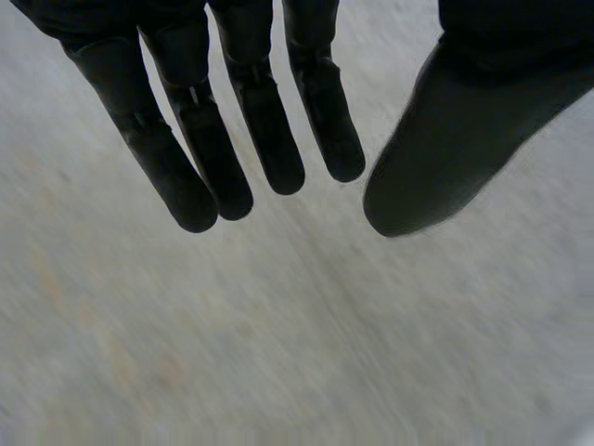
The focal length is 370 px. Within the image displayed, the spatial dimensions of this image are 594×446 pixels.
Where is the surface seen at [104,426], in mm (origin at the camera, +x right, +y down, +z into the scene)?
(-251, 260, 469)

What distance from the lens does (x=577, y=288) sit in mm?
648

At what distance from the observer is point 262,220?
0.594m

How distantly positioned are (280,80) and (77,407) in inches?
24.11

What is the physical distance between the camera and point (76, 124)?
596 millimetres

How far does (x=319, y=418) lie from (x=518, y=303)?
1.276 ft

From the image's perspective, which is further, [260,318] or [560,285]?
[560,285]

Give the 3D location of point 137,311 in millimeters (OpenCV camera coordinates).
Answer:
(-229, 123, 519)

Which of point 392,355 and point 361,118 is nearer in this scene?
point 392,355

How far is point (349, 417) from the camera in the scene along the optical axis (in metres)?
0.519

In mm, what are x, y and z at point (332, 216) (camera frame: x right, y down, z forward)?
(59, -15, 615)

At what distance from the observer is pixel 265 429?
0.497 meters

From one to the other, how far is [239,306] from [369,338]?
20.5 centimetres

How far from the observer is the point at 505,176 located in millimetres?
703

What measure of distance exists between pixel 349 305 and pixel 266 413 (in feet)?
0.646

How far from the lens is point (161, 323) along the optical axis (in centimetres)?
51.9

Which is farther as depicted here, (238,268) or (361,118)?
(361,118)

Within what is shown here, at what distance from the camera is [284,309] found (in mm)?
554

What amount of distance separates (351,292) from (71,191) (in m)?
0.463

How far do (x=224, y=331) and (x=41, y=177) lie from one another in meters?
0.371

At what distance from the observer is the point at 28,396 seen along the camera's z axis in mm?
467
